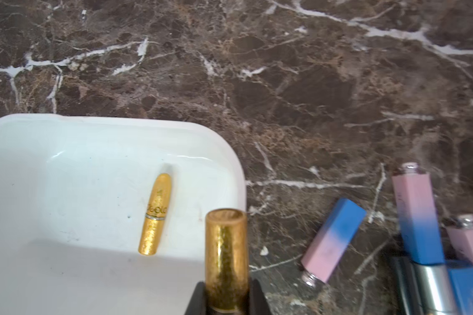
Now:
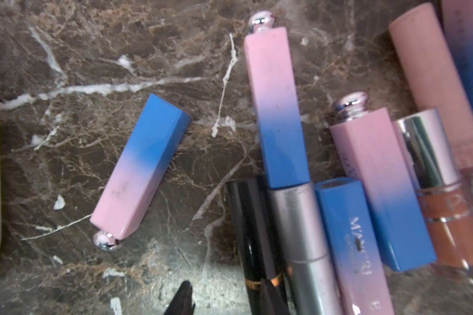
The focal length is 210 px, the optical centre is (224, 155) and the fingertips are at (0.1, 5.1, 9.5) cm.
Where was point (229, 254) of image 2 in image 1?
[378, 300]
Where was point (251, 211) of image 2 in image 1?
[406, 276]
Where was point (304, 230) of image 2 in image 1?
[442, 292]
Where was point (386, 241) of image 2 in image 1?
out of view
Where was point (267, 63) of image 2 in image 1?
[418, 193]
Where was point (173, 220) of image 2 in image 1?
[340, 273]
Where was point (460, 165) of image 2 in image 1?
out of view
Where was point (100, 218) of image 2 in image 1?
[313, 267]
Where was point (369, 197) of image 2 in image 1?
out of view
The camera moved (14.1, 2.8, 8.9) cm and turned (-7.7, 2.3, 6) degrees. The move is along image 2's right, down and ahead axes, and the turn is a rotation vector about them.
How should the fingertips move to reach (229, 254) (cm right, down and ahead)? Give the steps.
Match in image 1: (378, 300)
Lens distortion: small
Corrected for the turn = (378, 300) rotated by (7.7, -2.3, -6) degrees = (366, 244)
Disparity in x = 366 − 229 = 137 px
Pixels from centre = 366 − 224 = 142 px
Depth = (focal length × move right − pixels from centre × move ahead) / disparity = (210 × 14.1 − 142 × 8.9) / 137 = (2961 − 1263.8) / 137 = 1697.2 / 137 = 12.4 cm
Right of the camera ≈ 0.3 cm
Down from the camera ≈ 5.4 cm
From the fingertips = (right, down, depth) − fingertips = (0.3, 5.4, 12.4) − (0.1, 5.1, 9.5) = (0.2, 0.3, 2.9) cm
Would the fingertips close on that exact spot? no
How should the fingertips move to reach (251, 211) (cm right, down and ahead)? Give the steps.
Match in image 1: (406, 276)
Lens distortion: small
Corrected for the turn = (406, 276) rotated by (7.7, -2.3, -6) degrees = (391, 221)
Disparity in x = 391 − 251 = 140 px
Pixels from centre = 391 − 224 = 167 px
Depth = (focal length × move right − pixels from centre × move ahead) / disparity = (210 × 14.1 − 167 × 8.9) / 140 = (2961 − 1486.3) / 140 = 1474.7 / 140 = 10.5 cm
Right of the camera ≈ 1.3 cm
Down from the camera ≈ 2.6 cm
From the fingertips = (right, down, depth) − fingertips = (1.3, 2.6, 10.5) − (0.1, 5.1, 9.5) = (1.2, -2.5, 1.0) cm
Would the fingertips close on that exact spot? no
